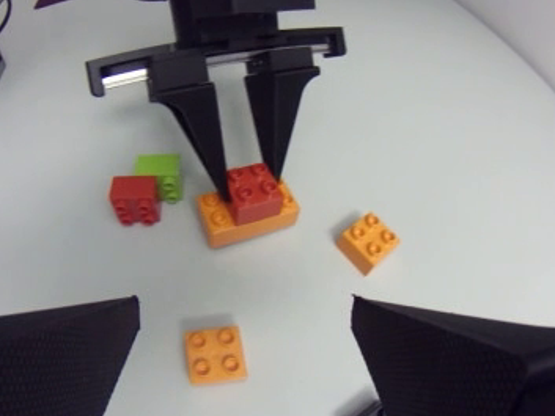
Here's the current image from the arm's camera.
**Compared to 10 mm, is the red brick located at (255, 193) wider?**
Yes.

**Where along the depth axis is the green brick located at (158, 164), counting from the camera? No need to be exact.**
About 242 mm.

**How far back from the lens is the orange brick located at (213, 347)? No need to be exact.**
About 189 mm.

